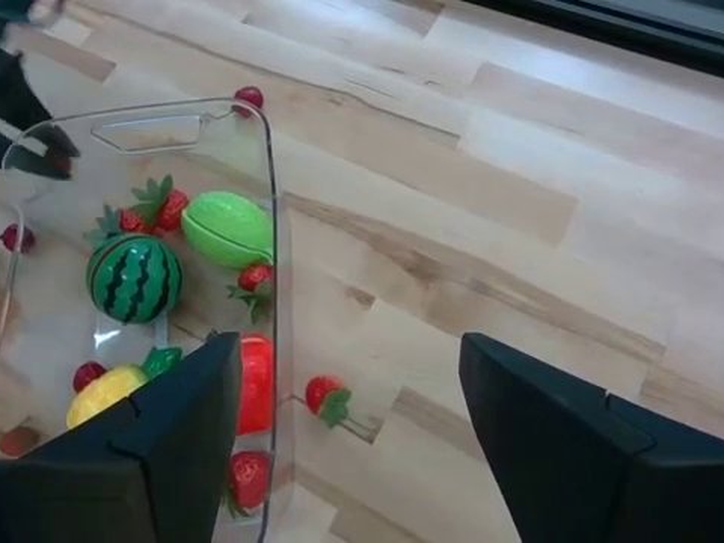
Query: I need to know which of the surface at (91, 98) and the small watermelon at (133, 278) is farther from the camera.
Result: surface at (91, 98)
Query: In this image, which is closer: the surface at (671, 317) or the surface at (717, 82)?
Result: surface at (671, 317)
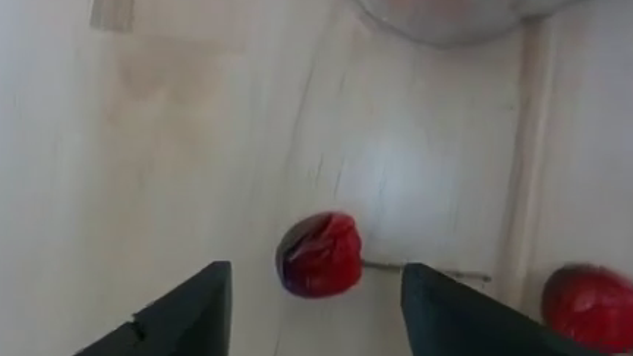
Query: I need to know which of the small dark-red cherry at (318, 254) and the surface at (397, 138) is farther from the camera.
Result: surface at (397, 138)
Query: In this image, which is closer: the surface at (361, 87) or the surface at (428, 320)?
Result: surface at (428, 320)
